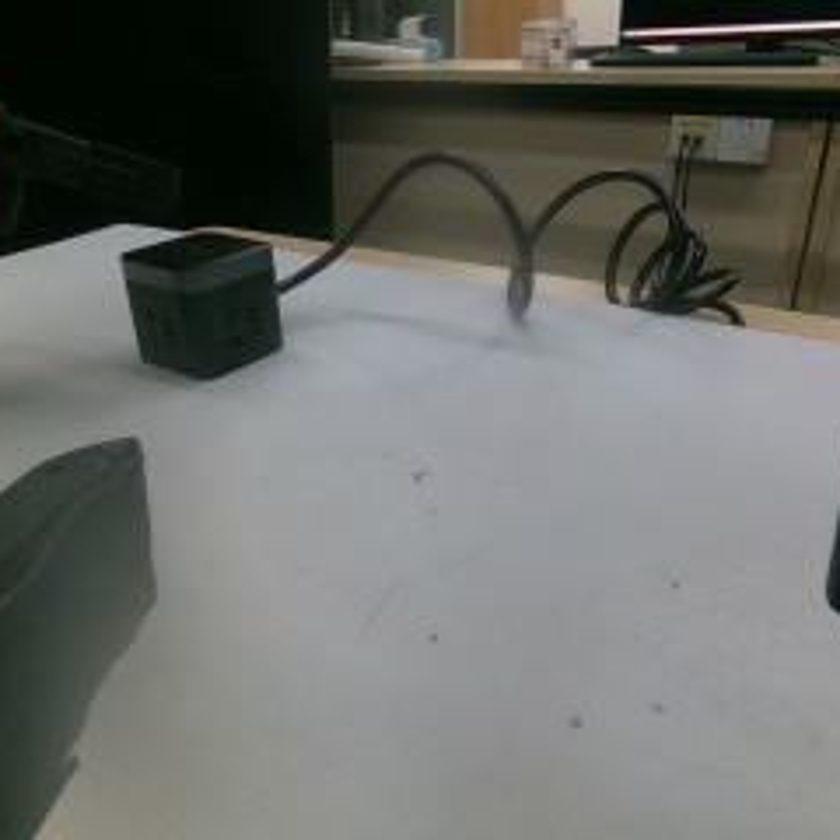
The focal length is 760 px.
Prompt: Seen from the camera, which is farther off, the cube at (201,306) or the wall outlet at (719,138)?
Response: The wall outlet.

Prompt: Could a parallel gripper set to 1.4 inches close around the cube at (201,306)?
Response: No.

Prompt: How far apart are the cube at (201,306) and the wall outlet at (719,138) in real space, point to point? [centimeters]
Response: 125.8 centimeters.

